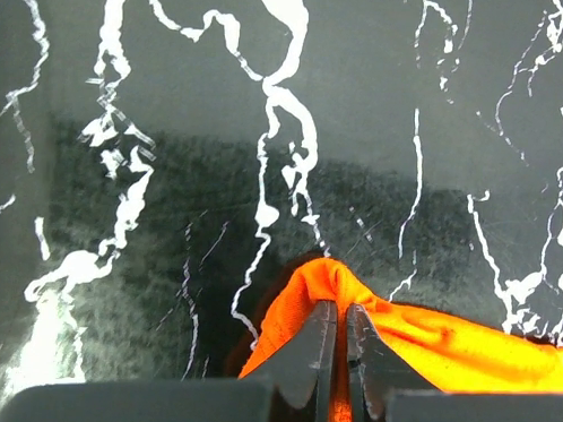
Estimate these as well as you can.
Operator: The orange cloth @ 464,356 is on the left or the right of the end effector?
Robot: right
